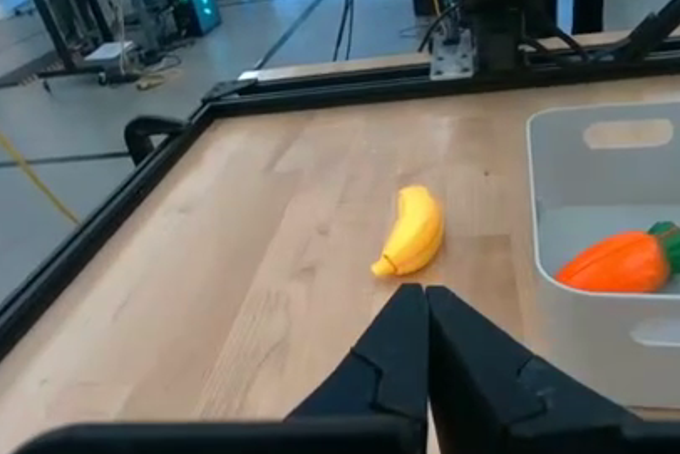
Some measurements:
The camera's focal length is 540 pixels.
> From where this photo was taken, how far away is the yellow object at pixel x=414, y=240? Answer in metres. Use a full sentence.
The depth of the yellow object at pixel x=414, y=240 is 0.370 m.
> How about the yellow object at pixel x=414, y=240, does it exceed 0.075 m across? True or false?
false
